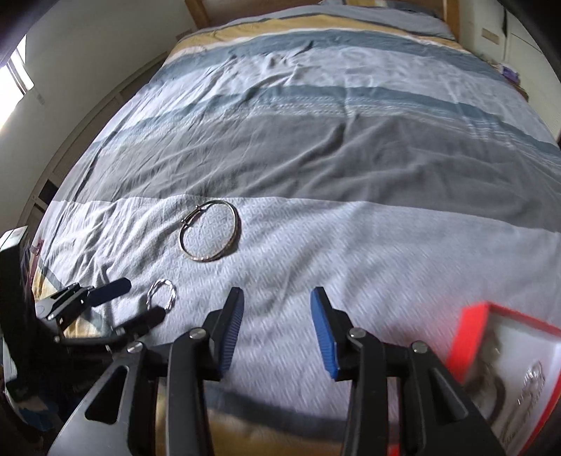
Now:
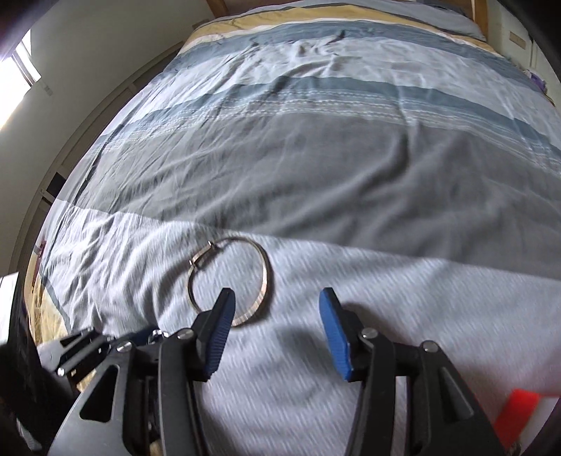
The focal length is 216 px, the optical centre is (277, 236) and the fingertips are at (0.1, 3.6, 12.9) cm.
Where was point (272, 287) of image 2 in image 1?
[239, 230]
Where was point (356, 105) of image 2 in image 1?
[308, 106]
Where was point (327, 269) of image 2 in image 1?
[277, 214]
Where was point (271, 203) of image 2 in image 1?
[239, 176]
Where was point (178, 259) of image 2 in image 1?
[173, 221]
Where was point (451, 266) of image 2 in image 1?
[371, 205]
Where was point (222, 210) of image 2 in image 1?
[205, 184]
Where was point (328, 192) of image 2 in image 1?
[278, 165]
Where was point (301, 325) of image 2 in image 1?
[259, 251]
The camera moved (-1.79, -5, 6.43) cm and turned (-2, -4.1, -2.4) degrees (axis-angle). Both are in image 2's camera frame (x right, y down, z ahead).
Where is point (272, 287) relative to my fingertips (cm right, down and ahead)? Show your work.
In image 1: (239, 230)
Lens distortion: small
With the camera's turn undone = (239, 230) rotated by (2, 4.1, 2.4) degrees = (255, 221)
Disparity in y = 221 - 287 = -66 px
Pixels from centre = 221 - 236 = -15 px
Depth = (focal length · move down - pixels from centre · move ahead) / disparity = (216 · (-5) - (-15) · 6.43) / (-66) = (-1080 - (-96.45)) / (-66) = -983.55 / (-66) = 14.9 cm
Right of the camera = (x - centre x) · depth / focal length = (272 - 277) · 14.9 / 216 = -0.3 cm
Down from the camera = (y - centre y) · depth / focal length = (287 - 236) · 14.9 / 216 = 3.5 cm
From the fingertips = (right, down, depth) - fingertips = (-0.3, 3.5, 14.9) - (0.1, 3.6, 12.9) = (-0.4, -0.1, 2.0) cm
Would closing now pinch that exact spot? no
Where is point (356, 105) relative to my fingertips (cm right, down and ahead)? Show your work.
In image 1: (308, 106)
Lens distortion: too large to triangulate
Depth by eye ≈ 20.5 cm
Right of the camera ≈ 9.2 cm
Down from the camera ≈ -15.2 cm
From the fingertips = (right, down, depth) - fingertips = (9.2, -15.2, 20.5) - (0.1, 3.6, 12.9) = (9.1, -18.8, 7.6) cm
Would closing now pinch that exact spot? no
